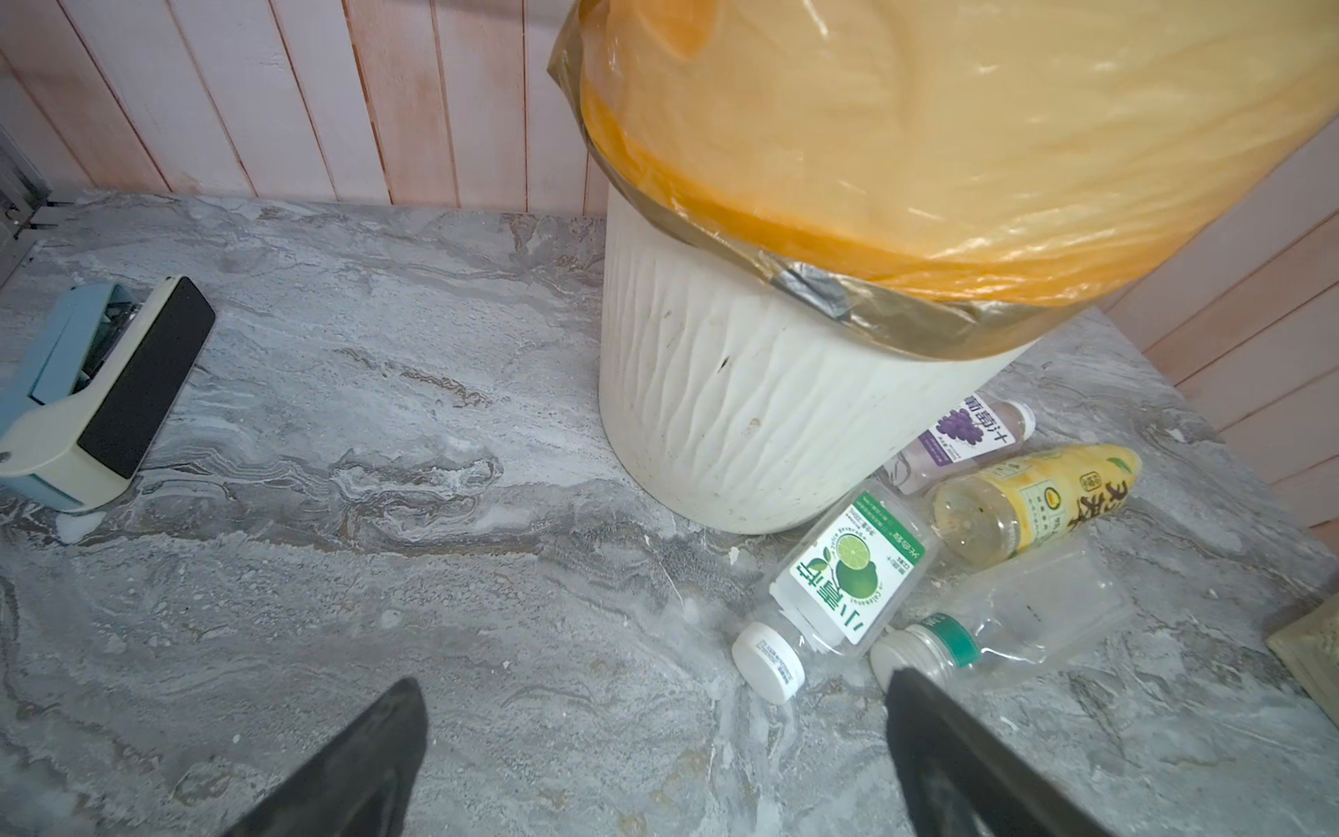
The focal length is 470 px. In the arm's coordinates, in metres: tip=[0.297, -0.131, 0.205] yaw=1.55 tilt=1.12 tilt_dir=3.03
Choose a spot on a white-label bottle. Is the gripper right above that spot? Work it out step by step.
White-label bottle: at (867, 550)
Going straight down, the gripper lands at: (585, 774)
Offset right in the picture ≈ 0.172 m
Offset up in the picture ≈ 0.110 m
Picture right, in the arm's axes = (cos(yaw), sin(yaw)) = (cos(1.55), sin(1.55)) = (0.021, 1.000)
Picture up, in the arm's axes = (-sin(yaw), cos(yaw)) = (-1.000, 0.021)
Move = offset right × picture right + offset up × picture up = 0.172 × (0.021, 1.000) + 0.110 × (-1.000, 0.021) = (-0.106, 0.174) m
Target = tip + move = (0.297, -0.131) + (-0.106, 0.174) = (0.191, 0.043) m
Length of the move = √((-0.106)² + 0.174²) = 0.204 m
Lined up (within 0.02 m)? 0.204 ≥ 0.02, so no
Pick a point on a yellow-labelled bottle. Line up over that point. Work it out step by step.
Yellow-labelled bottle: at (1020, 503)
Going straight down, the gripper lands at: (585, 774)
Offset right in the picture ≈ 0.286 m
Offset up in the picture ≈ 0.141 m
Picture right, in the arm's axes = (cos(yaw), sin(yaw)) = (cos(1.55), sin(1.55)) = (0.021, 1.000)
Picture up, in the arm's axes = (-sin(yaw), cos(yaw)) = (-1.000, 0.021)
Move = offset right × picture right + offset up × picture up = 0.286 × (0.021, 1.000) + 0.141 × (-1.000, 0.021) = (-0.135, 0.289) m
Target = tip + move = (0.297, -0.131) + (-0.135, 0.289) = (0.162, 0.158) m
Length of the move = √((-0.135)² + 0.289²) = 0.319 m
Lined up to begin with (within 0.02 m)? 0.319 ≥ 0.02, so no
